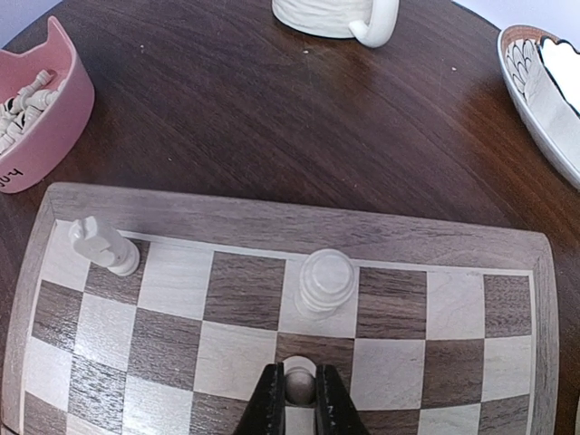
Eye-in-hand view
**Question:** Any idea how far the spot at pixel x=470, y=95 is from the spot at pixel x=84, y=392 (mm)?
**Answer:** 306

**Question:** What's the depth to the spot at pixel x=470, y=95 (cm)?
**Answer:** 20.1

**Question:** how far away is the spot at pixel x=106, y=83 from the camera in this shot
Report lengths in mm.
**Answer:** 201

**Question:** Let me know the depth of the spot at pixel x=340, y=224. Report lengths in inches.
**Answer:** 5.2

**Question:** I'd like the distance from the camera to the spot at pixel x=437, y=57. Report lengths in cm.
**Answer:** 21.7

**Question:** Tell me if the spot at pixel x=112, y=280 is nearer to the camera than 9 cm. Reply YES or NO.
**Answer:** NO

